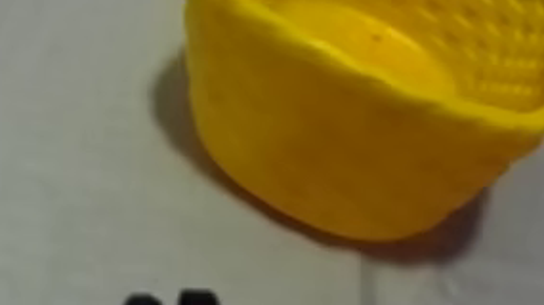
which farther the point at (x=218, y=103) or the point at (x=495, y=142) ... point at (x=218, y=103)
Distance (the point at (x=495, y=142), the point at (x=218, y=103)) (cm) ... 12.0
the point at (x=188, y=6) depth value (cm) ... 31.1
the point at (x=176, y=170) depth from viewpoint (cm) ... 35.1
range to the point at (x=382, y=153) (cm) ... 29.5
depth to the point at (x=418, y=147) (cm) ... 28.8
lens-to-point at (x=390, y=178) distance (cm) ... 30.6
